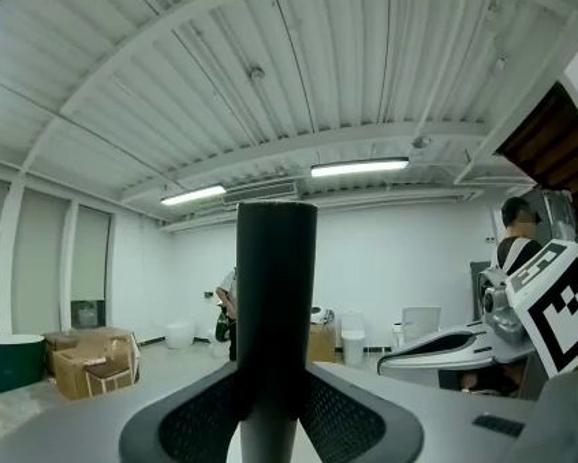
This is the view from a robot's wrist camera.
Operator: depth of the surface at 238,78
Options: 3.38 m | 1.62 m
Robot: 1.62 m
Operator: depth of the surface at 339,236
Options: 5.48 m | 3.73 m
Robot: 3.73 m
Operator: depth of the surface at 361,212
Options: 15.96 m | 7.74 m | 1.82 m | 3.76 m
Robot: 3.76 m
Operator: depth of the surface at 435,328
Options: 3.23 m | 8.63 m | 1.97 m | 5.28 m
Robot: 1.97 m
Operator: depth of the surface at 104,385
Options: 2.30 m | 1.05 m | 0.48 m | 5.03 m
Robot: 1.05 m
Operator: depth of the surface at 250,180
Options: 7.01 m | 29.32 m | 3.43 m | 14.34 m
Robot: 3.43 m
